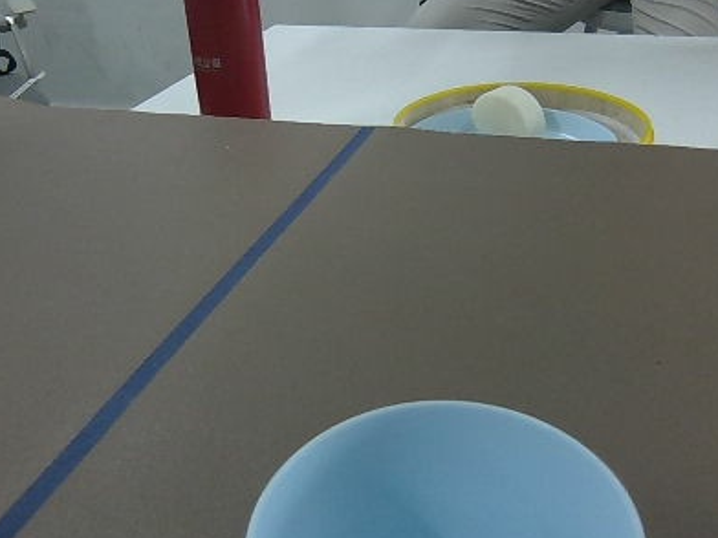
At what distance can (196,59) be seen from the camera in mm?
746

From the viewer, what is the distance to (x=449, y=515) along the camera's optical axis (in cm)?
20.9

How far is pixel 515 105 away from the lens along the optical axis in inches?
28.82

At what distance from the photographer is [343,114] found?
3.097 feet

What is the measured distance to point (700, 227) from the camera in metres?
0.45

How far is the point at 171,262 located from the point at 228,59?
333mm

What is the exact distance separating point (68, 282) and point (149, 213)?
0.266 ft

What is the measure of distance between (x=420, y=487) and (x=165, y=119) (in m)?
0.50

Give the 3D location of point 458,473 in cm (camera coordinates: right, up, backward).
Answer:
(2.4, -4.8, -20.4)

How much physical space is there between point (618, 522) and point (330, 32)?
1162 mm

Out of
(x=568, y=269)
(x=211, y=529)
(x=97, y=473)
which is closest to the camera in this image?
(x=211, y=529)

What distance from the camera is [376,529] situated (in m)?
0.21

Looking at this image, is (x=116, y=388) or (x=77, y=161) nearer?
(x=116, y=388)

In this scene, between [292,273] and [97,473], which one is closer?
[97,473]

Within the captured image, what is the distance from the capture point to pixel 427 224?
1.548 feet

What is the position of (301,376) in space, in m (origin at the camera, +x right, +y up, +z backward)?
(-0.024, -0.045, -0.359)

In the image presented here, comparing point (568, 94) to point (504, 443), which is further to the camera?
point (568, 94)

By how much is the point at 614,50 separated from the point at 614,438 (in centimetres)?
89.3

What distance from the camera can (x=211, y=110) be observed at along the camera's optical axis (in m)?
0.76

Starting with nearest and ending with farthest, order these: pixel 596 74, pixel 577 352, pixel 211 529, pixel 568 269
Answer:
pixel 211 529 < pixel 577 352 < pixel 568 269 < pixel 596 74

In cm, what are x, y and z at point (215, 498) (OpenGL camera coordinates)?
(-5.0, -8.0, -30.2)

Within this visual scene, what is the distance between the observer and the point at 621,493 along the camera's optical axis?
174 mm

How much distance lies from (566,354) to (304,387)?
0.11 meters
